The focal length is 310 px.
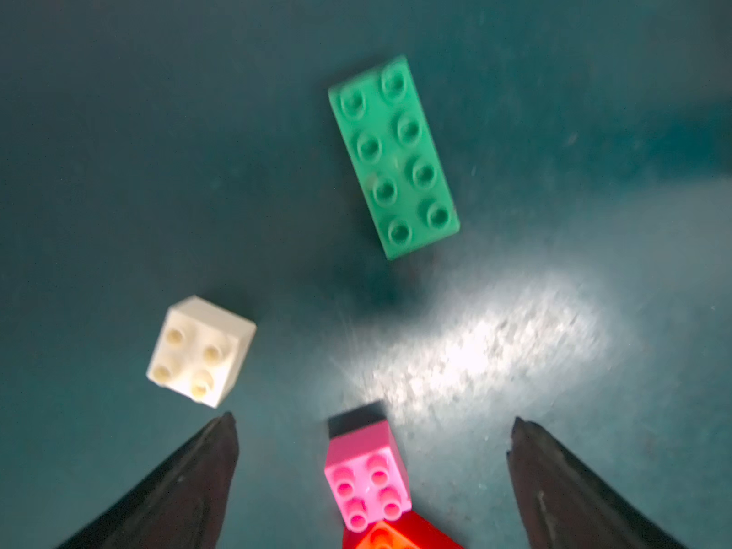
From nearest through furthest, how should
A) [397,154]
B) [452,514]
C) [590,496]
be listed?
1. [590,496]
2. [397,154]
3. [452,514]

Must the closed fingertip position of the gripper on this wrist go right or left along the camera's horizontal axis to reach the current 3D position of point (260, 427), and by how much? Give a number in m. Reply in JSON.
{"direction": "left", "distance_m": 0.056}

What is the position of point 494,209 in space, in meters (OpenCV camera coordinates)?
(0.057, -0.027, 0.134)

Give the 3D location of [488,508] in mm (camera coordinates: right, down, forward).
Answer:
(64, 113, 159)

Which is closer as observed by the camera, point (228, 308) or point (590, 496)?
point (590, 496)

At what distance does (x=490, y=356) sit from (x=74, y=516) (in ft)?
0.754

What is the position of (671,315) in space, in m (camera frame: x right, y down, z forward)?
(0.143, 0.018, 0.139)

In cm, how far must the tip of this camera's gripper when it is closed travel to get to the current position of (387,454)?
4.8

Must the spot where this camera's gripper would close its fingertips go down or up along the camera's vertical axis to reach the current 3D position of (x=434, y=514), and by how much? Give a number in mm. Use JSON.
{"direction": "down", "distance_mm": 69}

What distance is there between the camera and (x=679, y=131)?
0.411ft

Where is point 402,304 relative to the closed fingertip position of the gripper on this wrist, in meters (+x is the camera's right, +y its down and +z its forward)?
(0.014, -0.035, 0.047)

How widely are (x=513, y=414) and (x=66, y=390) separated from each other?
0.723 feet

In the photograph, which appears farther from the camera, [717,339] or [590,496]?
[717,339]

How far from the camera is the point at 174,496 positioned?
2.79 inches

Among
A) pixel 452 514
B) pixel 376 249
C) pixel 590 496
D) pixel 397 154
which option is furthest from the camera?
pixel 452 514

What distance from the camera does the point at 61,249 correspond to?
0.145 meters

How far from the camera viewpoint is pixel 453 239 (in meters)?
0.137

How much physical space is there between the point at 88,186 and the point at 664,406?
0.287 meters

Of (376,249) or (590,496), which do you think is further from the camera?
(376,249)

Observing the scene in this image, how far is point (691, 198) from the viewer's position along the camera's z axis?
5.11 inches

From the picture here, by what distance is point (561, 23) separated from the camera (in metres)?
0.120

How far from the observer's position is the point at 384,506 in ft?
0.446

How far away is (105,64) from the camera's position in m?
0.131

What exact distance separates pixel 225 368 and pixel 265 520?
91 mm

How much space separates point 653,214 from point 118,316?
249 mm

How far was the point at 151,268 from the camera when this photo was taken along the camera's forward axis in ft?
0.477

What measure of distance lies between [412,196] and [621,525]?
99mm
